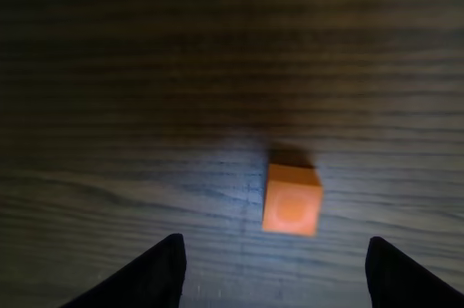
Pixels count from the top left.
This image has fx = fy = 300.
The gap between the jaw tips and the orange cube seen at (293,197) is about 0.040 m.
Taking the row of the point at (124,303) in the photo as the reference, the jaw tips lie above it.
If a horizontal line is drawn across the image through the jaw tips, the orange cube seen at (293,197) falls above it.
